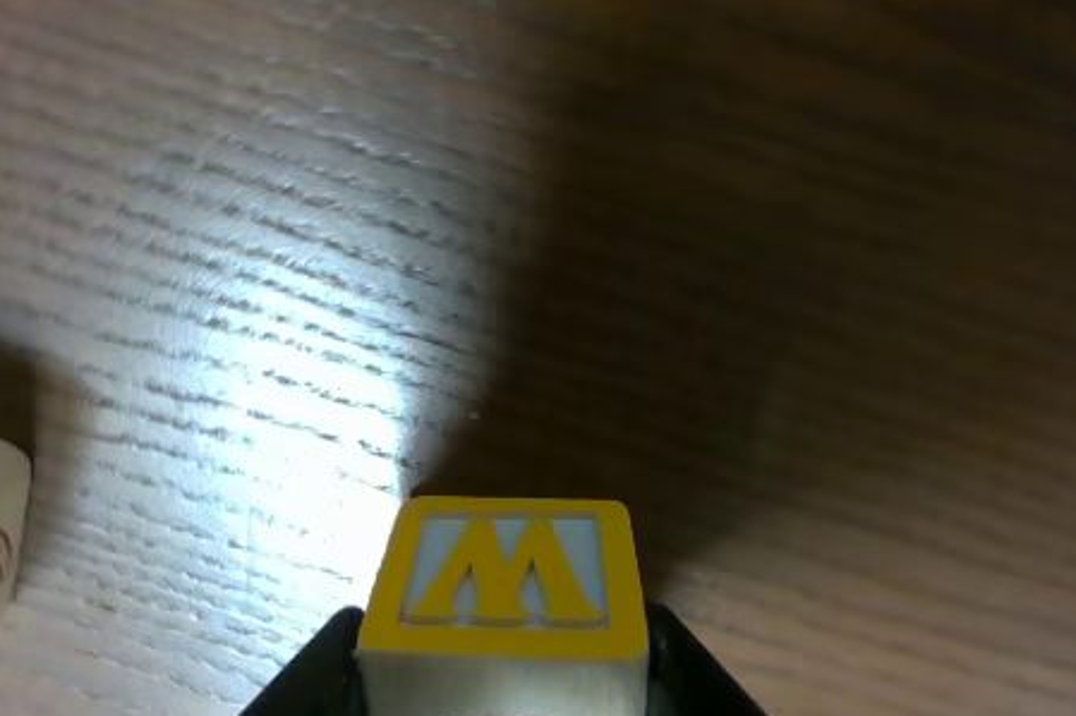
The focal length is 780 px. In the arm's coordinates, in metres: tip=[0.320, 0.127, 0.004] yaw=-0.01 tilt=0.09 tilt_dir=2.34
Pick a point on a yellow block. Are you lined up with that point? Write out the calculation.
Yellow block: pixel (509, 573)
Where the gripper would land: (487, 672)
Error right in the image ≈ 0.002 m
Error up in the image ≈ 0.017 m
Image right, in the arm's axes = (cos(yaw), sin(yaw)) = (cos(-0.01), sin(-0.01)) = (1.000, -0.010)
Image up, in the arm's axes = (-sin(yaw), cos(yaw)) = (0.010, 1.000)
Move = error right · image right + error up · image up = 0.002 · (1.000, -0.010) + 0.017 · (0.010, 1.000) = (0.002, 0.017) m
Goal = tip + move = (0.320, 0.127) + (0.002, 0.017) = (0.322, 0.144) m
Length of the move = √(0.002² + 0.017²) = 0.017 m
Lined up (within 0.02 m)? 0.017 < 0.02, so yes
